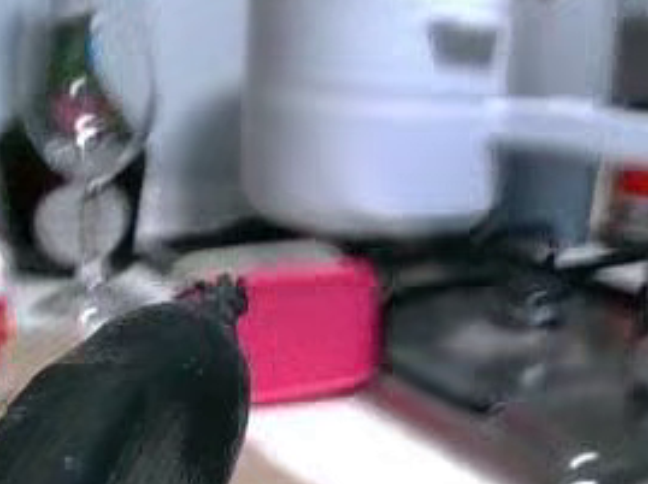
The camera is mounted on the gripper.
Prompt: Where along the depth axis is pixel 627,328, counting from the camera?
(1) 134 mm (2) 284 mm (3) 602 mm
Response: 3

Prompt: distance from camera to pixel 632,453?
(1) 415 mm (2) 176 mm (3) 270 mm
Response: 1

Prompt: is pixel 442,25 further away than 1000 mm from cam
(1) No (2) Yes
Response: 1

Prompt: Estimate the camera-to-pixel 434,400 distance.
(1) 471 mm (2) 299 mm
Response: 1

